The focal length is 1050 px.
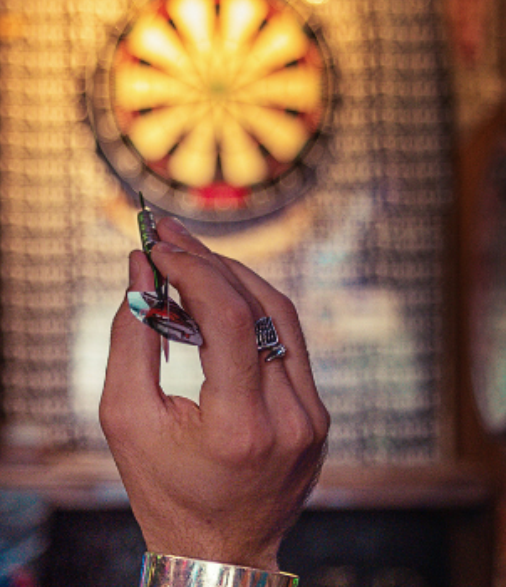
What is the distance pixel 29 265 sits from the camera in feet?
11.7

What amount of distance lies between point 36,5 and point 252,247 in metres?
1.12

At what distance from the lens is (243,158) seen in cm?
356

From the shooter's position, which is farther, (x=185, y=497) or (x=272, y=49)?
(x=272, y=49)

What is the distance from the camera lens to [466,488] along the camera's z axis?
3.23 m

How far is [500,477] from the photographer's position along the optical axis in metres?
3.14

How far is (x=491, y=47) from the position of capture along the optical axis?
129 inches

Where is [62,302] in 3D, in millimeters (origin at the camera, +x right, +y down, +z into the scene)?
(-650, 31, 3574)

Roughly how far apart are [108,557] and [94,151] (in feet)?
5.78

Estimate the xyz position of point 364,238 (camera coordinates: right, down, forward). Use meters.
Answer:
(0.38, -0.19, 3.61)

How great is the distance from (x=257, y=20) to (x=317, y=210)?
0.67 metres

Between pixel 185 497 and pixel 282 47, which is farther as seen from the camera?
pixel 282 47

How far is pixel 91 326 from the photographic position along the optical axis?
354 cm

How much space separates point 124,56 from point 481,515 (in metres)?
1.88

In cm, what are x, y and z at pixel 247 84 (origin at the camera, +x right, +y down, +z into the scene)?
(-2, -71, 356)

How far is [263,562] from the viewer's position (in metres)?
0.87

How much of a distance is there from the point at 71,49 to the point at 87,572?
6.02 feet

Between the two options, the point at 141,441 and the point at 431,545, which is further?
the point at 431,545

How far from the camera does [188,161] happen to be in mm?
3545

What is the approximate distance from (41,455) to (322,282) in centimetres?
109

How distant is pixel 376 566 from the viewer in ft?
10.5
